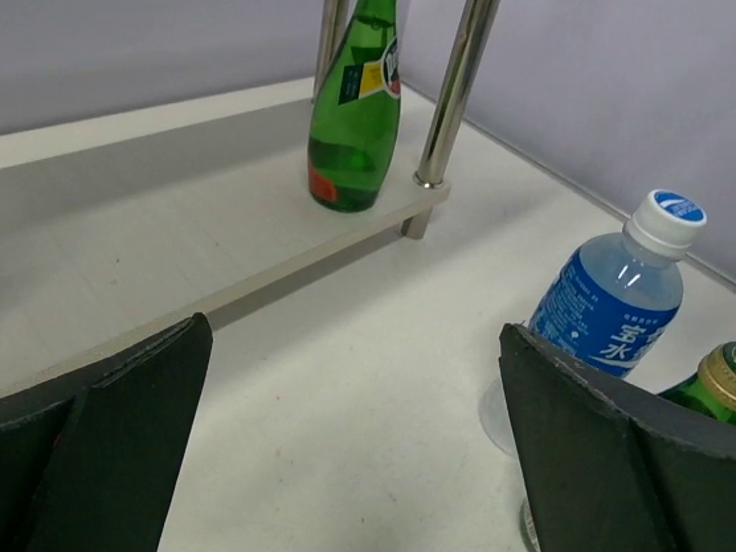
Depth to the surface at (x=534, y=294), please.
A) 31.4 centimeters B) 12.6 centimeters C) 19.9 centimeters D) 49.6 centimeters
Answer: D)
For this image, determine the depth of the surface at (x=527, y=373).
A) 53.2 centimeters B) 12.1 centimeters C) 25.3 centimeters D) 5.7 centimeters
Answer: B)
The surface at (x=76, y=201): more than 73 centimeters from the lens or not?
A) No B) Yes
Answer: A)
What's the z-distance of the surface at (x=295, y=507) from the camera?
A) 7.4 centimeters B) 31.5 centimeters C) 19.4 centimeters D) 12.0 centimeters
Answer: B)
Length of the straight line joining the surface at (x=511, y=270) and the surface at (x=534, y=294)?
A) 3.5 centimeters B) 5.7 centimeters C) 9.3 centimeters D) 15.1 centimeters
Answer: A)
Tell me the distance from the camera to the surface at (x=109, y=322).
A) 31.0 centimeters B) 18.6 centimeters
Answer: A)
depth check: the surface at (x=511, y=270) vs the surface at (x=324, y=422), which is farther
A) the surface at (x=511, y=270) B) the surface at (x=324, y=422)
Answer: A)
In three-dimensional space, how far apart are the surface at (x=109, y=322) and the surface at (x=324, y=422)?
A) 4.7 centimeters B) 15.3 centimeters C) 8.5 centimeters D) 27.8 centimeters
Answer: B)
